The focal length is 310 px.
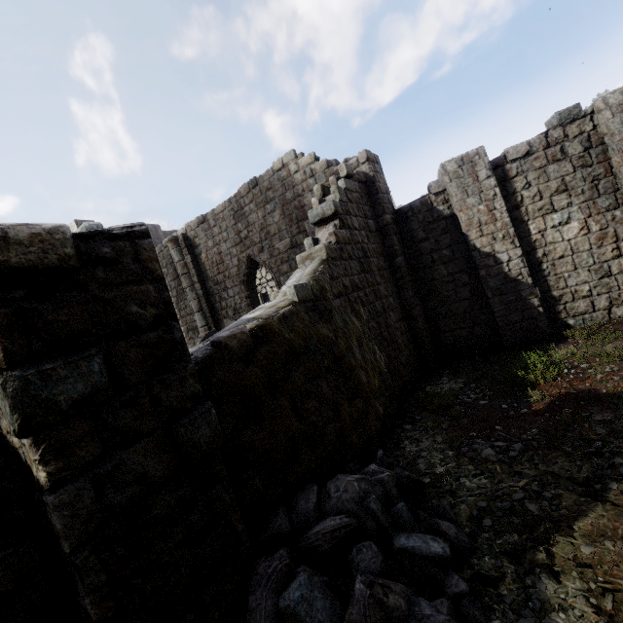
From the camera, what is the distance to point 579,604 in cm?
269

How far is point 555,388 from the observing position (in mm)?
6543

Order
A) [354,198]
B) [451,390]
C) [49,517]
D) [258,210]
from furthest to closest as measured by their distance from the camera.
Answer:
1. [258,210]
2. [354,198]
3. [451,390]
4. [49,517]

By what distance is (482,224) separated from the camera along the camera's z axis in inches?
391

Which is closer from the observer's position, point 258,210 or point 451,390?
point 451,390

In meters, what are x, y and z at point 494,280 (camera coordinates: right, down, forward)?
(5.92, -0.99, 10.05)

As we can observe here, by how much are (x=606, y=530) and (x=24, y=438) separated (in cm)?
529

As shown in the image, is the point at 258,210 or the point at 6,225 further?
the point at 258,210

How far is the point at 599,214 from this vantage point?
930cm

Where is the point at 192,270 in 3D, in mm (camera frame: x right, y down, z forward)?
(-5889, -2043, 15383)

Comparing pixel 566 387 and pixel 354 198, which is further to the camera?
pixel 354 198

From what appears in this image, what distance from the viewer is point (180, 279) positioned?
1602 cm

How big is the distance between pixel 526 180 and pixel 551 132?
1431 millimetres

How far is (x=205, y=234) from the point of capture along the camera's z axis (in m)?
14.9

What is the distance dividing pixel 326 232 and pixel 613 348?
715cm

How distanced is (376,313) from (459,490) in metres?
4.64

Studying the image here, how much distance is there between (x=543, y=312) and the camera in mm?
9766

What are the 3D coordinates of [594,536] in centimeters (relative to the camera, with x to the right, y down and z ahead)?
(291, 232, 321)

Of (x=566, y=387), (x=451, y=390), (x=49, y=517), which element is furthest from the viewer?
(x=451, y=390)

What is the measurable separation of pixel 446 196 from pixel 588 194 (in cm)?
394

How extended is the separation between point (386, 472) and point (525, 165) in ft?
33.4

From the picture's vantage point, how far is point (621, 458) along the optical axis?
4117 mm

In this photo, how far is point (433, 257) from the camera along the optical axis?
35.7 ft
